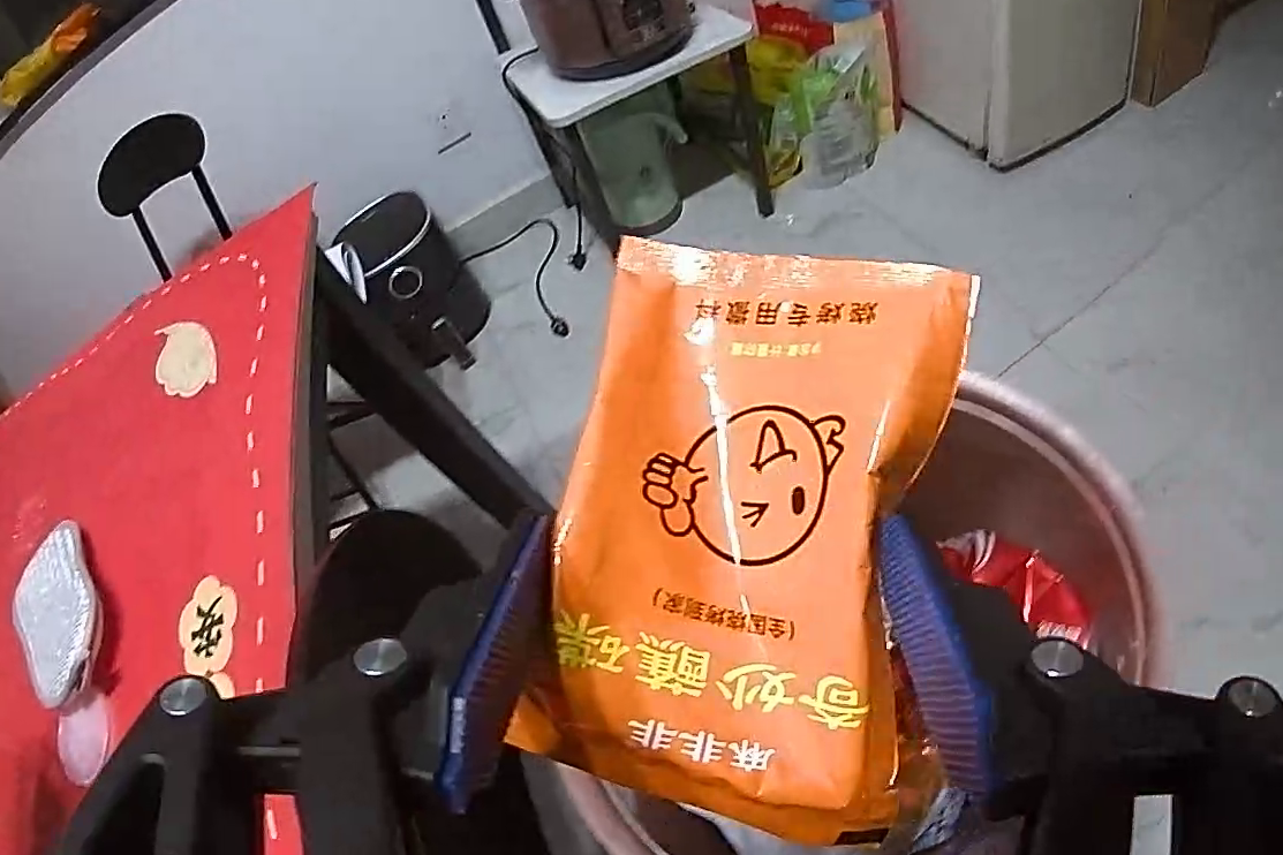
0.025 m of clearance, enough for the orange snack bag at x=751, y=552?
no
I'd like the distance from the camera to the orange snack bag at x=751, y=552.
approx. 10.7 cm
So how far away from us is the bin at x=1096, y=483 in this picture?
approx. 26.3 cm
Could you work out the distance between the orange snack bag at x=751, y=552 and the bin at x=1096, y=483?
approx. 22.2 cm
